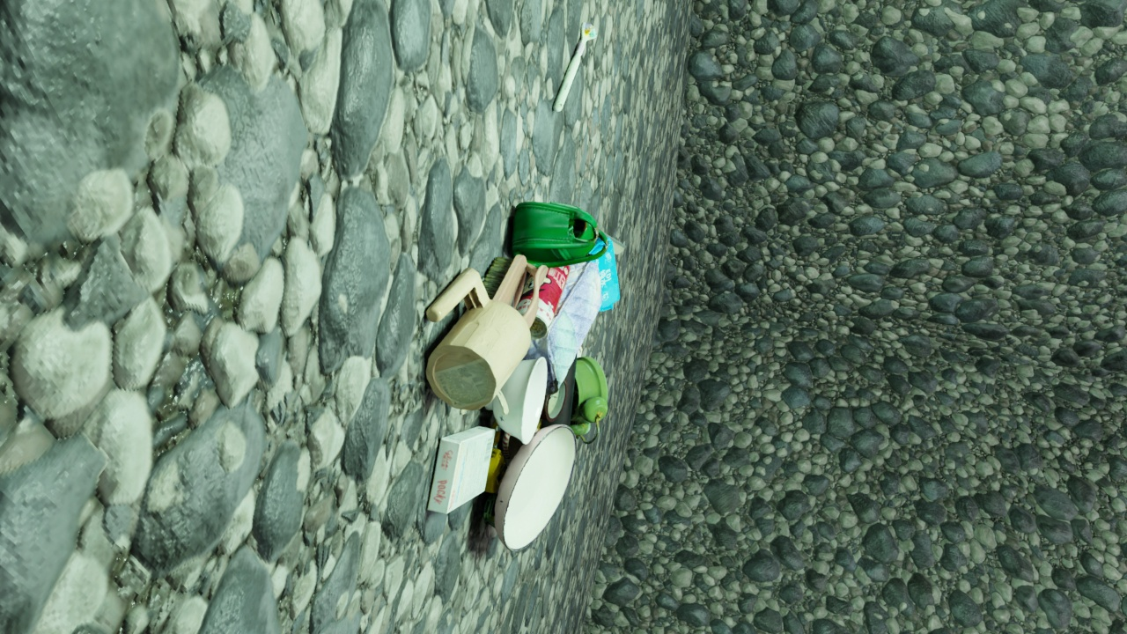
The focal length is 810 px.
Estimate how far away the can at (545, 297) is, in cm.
113.3
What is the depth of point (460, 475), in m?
0.97
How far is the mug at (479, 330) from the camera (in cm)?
85.9
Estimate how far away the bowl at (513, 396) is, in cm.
108.7
